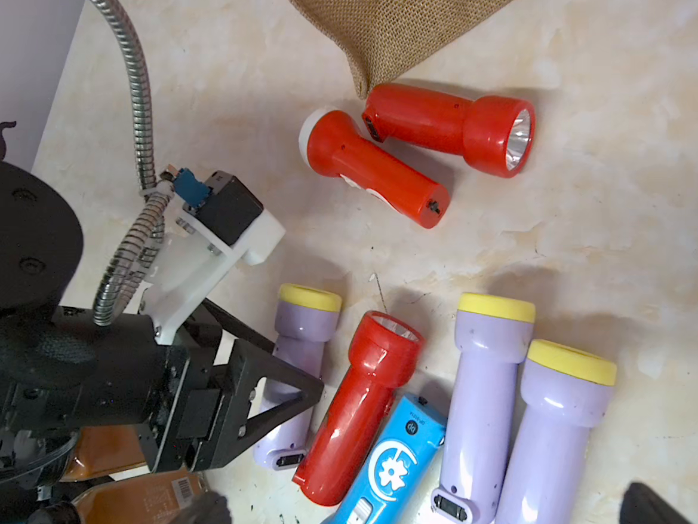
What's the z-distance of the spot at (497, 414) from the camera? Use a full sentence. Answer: The depth of the spot at (497, 414) is 21.1 cm.
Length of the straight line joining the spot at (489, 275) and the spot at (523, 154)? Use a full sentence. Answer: The spot at (489, 275) and the spot at (523, 154) sit about 7.8 cm from each other.
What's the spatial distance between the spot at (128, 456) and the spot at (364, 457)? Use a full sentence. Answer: A string stretched from the spot at (128, 456) to the spot at (364, 457) would measure 19.2 cm.
